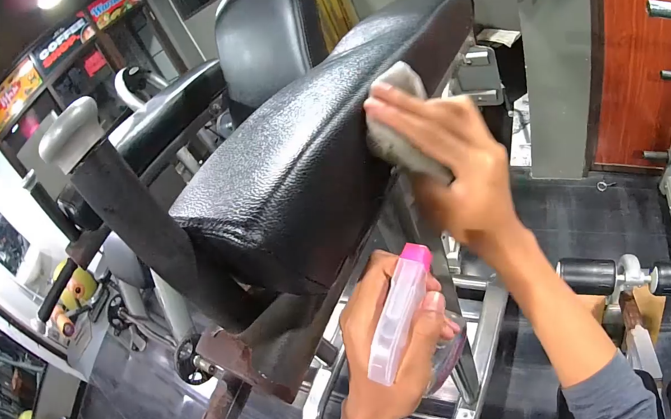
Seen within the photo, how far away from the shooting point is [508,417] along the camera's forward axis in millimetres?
1063

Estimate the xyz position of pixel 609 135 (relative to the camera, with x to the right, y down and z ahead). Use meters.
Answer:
(1.387, -0.413, 1.332)

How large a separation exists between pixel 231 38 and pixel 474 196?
59.4 cm

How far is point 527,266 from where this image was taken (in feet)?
0.784

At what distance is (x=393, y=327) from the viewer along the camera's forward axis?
190 millimetres

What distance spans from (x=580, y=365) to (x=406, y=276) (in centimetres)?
20.4

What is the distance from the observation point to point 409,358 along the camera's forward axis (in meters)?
0.184

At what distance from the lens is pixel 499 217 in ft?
0.754

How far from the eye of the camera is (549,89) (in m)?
1.286

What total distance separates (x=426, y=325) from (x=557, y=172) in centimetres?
188.3

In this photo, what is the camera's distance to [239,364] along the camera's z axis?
0.662ft

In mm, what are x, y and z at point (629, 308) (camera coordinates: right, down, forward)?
(939, 327, 783)

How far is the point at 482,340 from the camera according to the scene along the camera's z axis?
1.169 meters

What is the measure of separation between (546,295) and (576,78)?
4.847 feet

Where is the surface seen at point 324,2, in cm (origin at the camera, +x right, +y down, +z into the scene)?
(-12.7, -122.2, 178.4)

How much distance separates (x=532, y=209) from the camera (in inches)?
69.43
